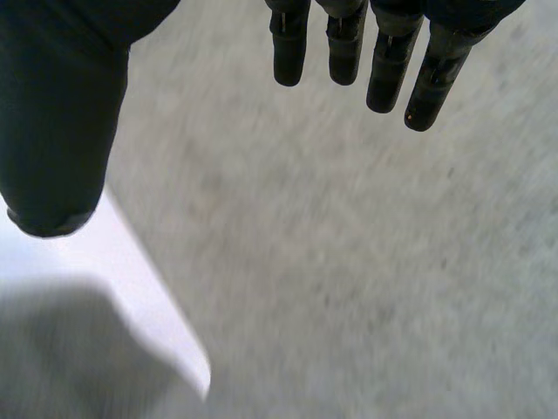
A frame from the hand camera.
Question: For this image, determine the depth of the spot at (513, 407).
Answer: 48.6 centimetres

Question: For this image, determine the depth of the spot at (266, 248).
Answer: 53.4 centimetres

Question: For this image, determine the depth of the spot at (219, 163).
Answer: 54.4 centimetres

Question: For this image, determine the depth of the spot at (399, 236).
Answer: 50.8 centimetres

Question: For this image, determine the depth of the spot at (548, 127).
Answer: 48.1 centimetres

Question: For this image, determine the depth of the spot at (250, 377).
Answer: 53.7 centimetres

